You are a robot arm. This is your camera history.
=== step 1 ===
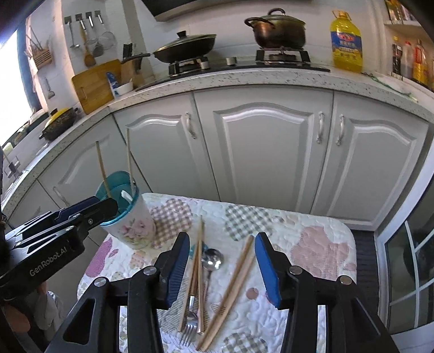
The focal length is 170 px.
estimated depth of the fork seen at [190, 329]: 7.8 inches
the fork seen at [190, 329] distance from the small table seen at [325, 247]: 11.2 inches
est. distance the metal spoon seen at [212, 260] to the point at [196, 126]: 18.8 inches
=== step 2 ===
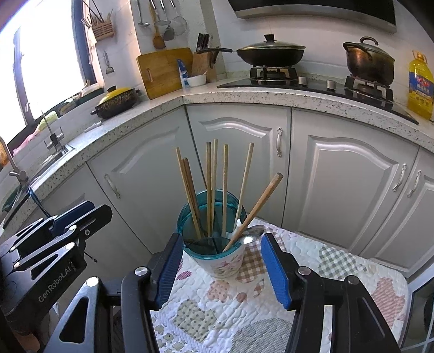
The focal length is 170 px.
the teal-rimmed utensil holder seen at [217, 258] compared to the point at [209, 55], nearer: The teal-rimmed utensil holder seen at [217, 258]
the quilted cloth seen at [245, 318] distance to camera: 9.1 inches
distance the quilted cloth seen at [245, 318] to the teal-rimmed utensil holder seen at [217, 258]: 5.5 inches
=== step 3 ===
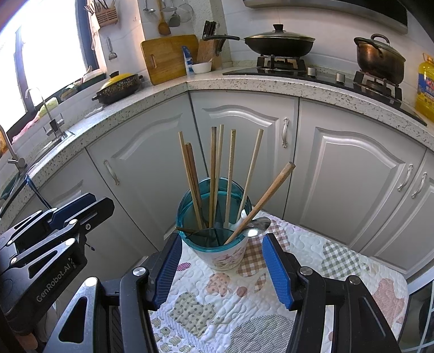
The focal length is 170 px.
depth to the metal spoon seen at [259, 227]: 8.4 inches
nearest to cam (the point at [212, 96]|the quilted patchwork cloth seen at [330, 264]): The quilted patchwork cloth seen at [330, 264]
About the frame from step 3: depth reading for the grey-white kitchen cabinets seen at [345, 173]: 18.1 inches
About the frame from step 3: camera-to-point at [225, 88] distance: 22.4 inches
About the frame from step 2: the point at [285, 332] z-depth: 7.5 inches
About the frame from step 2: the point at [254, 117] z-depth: 22.0 inches
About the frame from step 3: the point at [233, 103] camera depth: 23.2 inches
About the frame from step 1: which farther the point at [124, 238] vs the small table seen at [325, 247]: The point at [124, 238]
